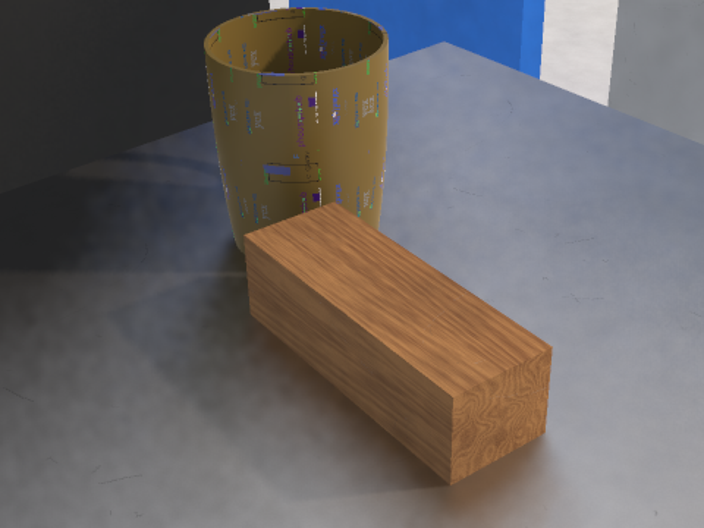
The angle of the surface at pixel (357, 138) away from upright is 2°.
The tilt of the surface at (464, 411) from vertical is 0°.
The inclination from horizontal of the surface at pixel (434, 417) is 90°.
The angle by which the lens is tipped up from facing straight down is 58°.
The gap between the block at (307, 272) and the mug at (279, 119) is 0.007 metres.
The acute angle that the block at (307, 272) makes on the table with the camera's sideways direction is 54°.
